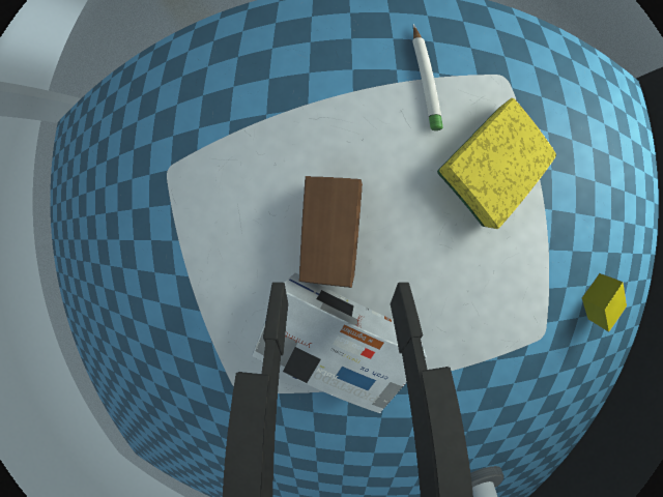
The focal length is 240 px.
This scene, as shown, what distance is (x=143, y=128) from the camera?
213mm

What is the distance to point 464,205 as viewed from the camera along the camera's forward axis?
7.00 inches

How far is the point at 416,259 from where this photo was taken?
0.627ft

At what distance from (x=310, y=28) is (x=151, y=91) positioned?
210 millimetres

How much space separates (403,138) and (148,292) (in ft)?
1.08

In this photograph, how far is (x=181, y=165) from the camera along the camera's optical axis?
0.21 m

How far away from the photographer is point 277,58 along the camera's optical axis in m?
0.18

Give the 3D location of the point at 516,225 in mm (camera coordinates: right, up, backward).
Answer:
(163, 21, -172)

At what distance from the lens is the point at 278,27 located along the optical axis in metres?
0.17

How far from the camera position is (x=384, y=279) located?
0.20 metres

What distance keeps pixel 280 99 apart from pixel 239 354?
0.26 meters

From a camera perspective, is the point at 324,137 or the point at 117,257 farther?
the point at 117,257

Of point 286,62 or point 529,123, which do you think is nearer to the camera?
point 529,123

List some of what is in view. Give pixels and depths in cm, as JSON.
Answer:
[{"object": "pen", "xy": [428, 82], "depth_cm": 15.6}, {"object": "block", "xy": [329, 230], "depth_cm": 16.3}, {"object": "box", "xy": [339, 347], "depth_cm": 16.7}, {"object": "sponge", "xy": [498, 165], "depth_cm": 14.3}, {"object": "cube", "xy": [597, 301], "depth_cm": 14.2}]

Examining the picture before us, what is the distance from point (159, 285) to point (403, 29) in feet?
1.25

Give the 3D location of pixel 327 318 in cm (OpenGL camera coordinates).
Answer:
(-0.3, -4.8, -16.4)

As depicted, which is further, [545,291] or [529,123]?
[545,291]

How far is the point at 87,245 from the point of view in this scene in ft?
0.86
